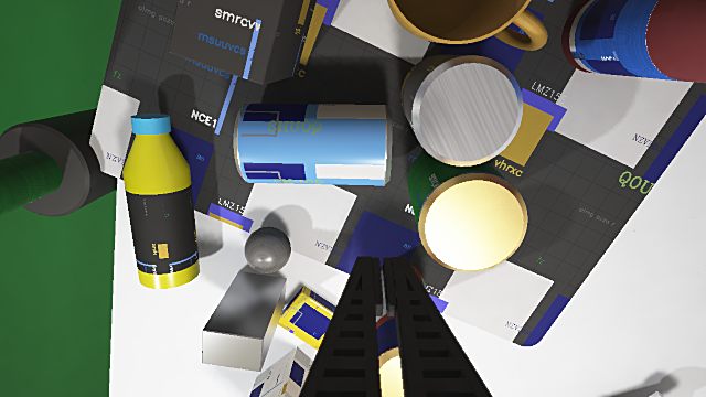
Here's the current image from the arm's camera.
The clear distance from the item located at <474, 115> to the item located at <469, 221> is 0.8 cm.
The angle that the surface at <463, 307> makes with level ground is 0 deg.
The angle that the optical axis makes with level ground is 71 deg.
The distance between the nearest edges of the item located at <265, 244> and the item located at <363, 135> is 5.0 cm.
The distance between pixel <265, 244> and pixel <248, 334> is 7.8 cm.
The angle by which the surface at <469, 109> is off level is 0 deg.
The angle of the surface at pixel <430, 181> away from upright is 0 deg.
